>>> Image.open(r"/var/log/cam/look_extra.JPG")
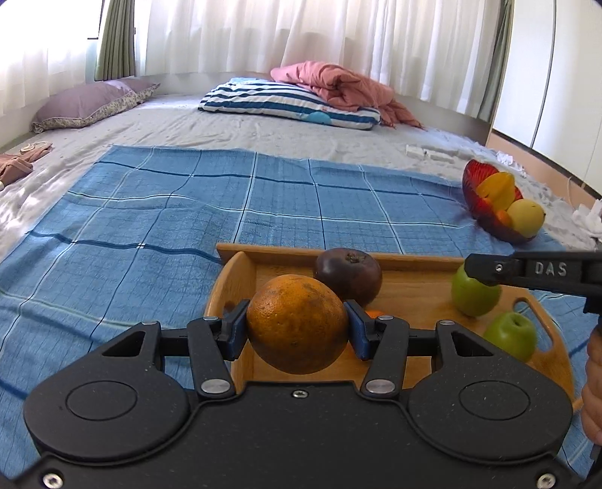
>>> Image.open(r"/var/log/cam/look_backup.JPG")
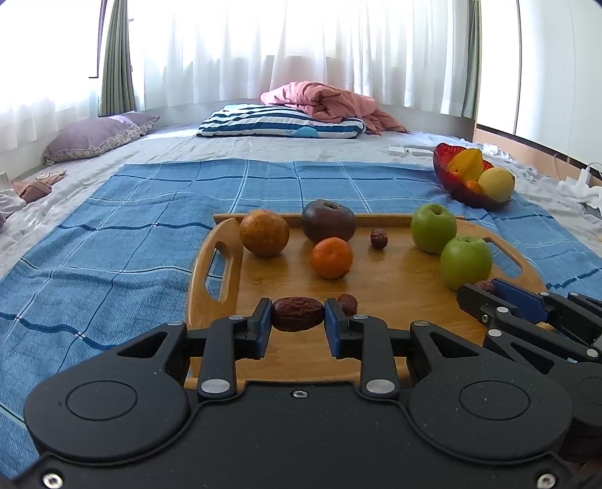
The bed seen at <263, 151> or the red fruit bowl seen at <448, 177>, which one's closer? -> The red fruit bowl.
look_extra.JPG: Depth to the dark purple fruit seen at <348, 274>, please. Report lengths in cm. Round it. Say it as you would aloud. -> Twenty-four centimetres.
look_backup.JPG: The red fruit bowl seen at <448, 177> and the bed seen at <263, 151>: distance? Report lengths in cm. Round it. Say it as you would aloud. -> Fifty-five centimetres.
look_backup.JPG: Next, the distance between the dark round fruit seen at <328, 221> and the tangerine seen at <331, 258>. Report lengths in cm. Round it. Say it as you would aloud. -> Six centimetres.
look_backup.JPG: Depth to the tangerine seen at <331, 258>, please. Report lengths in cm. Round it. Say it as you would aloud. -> Twenty-six centimetres.
